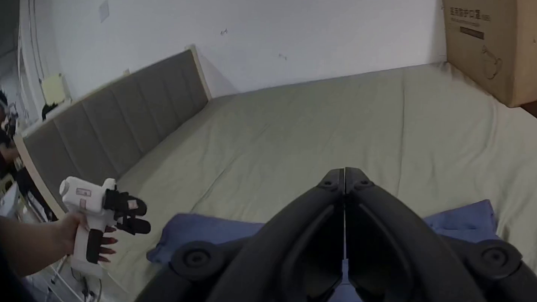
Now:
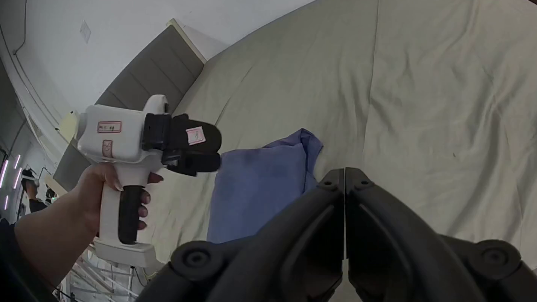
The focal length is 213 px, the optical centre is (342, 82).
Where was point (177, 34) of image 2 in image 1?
[192, 60]
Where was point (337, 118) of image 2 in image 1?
hidden
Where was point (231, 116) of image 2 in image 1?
[239, 175]
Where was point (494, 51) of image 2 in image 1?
[508, 169]
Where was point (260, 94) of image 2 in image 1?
[276, 163]
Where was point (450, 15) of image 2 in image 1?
[471, 128]
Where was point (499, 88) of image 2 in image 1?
[511, 203]
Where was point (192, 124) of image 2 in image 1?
moved
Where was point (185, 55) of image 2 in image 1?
[193, 84]
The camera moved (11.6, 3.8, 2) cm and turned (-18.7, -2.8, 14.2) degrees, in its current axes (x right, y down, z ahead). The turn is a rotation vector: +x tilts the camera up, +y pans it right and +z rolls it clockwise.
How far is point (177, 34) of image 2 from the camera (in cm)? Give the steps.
Same point in image 1: (192, 60)
Lens distortion: too large to triangulate
Depth ≈ 106.8 cm
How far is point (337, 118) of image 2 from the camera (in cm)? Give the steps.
Same point in image 1: hidden, so can't triangulate
Depth ≈ 39.6 cm
